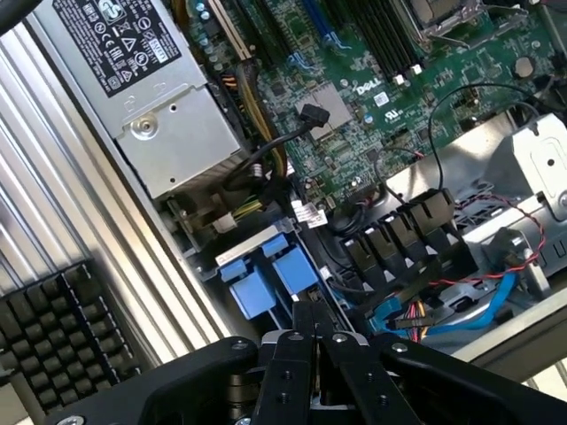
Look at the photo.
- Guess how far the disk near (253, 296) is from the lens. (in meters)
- 0.23m
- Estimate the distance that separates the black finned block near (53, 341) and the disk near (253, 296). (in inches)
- 10in
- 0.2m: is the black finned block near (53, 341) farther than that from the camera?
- yes
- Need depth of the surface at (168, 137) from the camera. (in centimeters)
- 21cm
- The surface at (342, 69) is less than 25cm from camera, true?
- no
